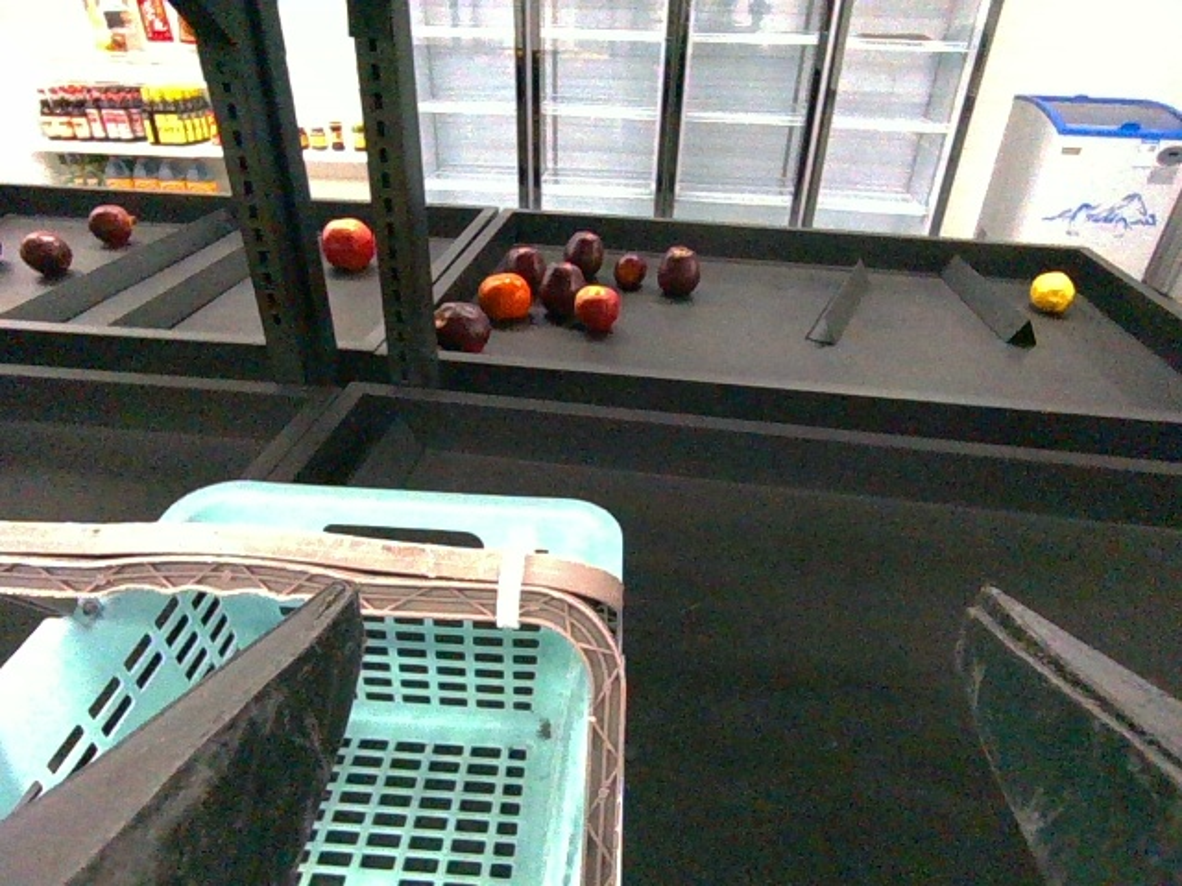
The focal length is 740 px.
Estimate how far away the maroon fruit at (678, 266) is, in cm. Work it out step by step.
Real size: about 8.8 cm
Edges: (678, 246), (678, 296)
Apparent size = 296 - 246 = 50 px
Distance from the camera = focal length * real size / apparent size = 740 * 8.8 / 50 = 130.2 cm
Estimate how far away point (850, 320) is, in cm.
125.5
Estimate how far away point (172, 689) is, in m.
0.433
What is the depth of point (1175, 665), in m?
0.613
